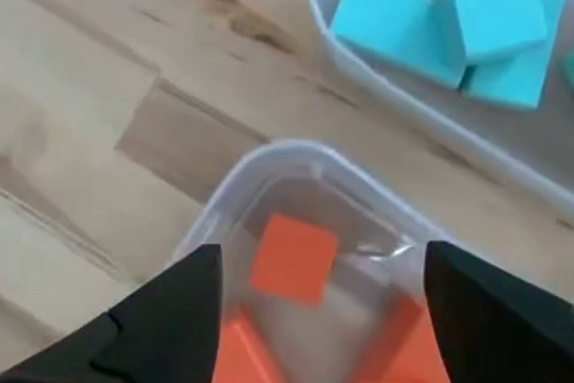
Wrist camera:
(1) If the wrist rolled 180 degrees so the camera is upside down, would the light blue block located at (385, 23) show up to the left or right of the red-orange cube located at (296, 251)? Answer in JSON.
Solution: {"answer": "left"}
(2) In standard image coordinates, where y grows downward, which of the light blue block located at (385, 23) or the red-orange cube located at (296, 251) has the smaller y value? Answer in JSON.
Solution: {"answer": "the light blue block"}
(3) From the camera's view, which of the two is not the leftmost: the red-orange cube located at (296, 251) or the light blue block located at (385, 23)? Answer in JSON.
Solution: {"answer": "the light blue block"}
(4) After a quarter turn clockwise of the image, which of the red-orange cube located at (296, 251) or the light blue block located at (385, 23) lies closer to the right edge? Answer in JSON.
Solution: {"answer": "the light blue block"}
